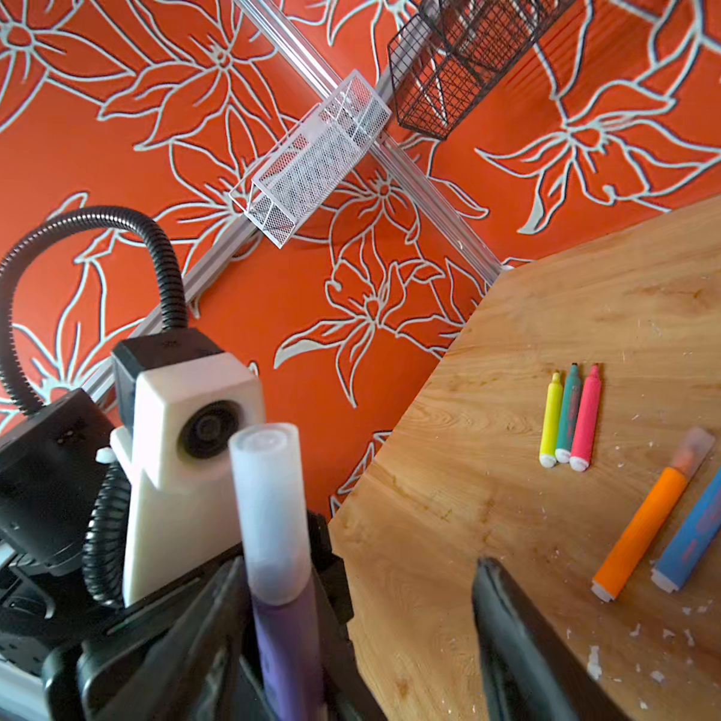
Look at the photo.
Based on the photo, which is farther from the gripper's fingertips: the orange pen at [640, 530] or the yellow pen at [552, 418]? yellow pen
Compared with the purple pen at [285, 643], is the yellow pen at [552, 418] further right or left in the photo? right
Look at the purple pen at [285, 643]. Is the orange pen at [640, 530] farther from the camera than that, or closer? farther
